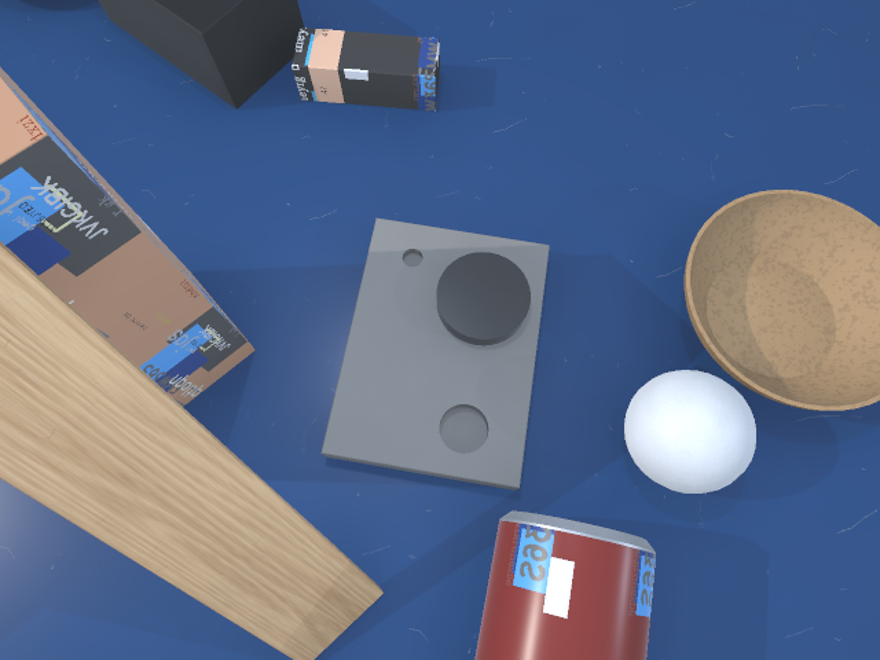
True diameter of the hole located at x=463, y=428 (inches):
1.0
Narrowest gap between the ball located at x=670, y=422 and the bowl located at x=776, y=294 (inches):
0.3
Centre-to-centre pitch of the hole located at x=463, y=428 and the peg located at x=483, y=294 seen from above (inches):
2.7
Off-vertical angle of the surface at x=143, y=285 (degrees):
0
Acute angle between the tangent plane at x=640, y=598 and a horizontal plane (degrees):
43
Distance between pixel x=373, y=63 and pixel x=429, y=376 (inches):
7.3
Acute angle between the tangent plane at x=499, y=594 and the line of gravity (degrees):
25
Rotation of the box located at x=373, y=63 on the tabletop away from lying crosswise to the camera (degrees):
5
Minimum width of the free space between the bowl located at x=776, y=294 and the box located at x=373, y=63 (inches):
6.7
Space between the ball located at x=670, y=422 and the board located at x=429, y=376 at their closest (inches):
1.8
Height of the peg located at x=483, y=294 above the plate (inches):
0.4
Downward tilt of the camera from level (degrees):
71
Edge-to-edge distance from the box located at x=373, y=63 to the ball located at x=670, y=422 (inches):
8.1
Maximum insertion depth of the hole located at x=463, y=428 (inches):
0.3
